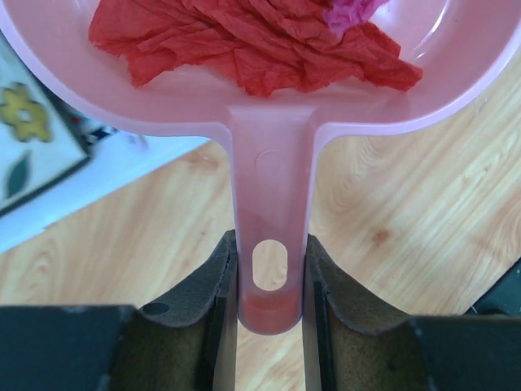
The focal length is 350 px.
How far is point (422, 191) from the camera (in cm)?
29.3
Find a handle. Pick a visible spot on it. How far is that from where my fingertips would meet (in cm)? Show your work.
Where the fingertips would meet: pixel (273, 240), depth: about 14.9 cm
Handle: pixel (271, 154), depth: about 10.6 cm
Ahead = object depth - fingertip depth = 10.6 - 14.9 = -4.3 cm
Right of the fingertips: about 0.0 cm
Down from the fingertips: about -3.1 cm
Straight-line distance = sqrt(ahead^2 + right^2 + down^2) = sqrt((-4.3)^2 + 0.0^2 + (-3.1)^2) = 5.3 cm
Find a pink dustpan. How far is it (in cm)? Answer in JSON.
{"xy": [458, 36], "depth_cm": 11.0}
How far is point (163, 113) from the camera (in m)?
0.104
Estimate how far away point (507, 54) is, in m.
0.095
